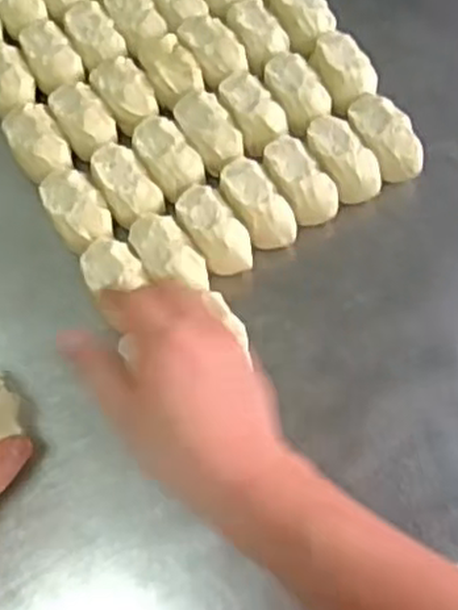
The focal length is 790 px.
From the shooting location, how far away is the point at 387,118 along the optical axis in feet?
2.039

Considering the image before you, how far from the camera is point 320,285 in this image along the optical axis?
616 mm

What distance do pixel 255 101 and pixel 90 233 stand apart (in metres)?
0.170

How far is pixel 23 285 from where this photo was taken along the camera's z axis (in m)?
0.598

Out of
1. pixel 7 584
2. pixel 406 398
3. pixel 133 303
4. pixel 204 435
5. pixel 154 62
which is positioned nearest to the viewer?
pixel 204 435

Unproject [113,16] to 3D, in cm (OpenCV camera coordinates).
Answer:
(-10.0, -25.1, 67.8)

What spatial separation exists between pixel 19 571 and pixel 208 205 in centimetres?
28.7

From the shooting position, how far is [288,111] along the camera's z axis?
25.00 inches

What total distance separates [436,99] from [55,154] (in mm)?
329

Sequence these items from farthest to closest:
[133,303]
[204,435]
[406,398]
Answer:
1. [406,398]
2. [133,303]
3. [204,435]

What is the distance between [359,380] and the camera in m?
0.578

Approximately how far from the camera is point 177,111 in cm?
63.3

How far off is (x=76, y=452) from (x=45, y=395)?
0.049 metres

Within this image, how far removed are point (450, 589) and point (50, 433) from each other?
11.49 inches

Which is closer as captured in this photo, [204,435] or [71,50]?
[204,435]

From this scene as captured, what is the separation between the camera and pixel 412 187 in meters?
0.651

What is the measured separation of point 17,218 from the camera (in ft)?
2.033

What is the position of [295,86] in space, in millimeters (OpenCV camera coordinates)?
(53, -177, 636)

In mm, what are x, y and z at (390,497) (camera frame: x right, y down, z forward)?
(108, 129, 544)

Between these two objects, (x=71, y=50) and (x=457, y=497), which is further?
(x=71, y=50)

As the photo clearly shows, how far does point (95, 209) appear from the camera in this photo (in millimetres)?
597

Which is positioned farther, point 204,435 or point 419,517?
point 419,517

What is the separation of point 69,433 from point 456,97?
1.409 ft
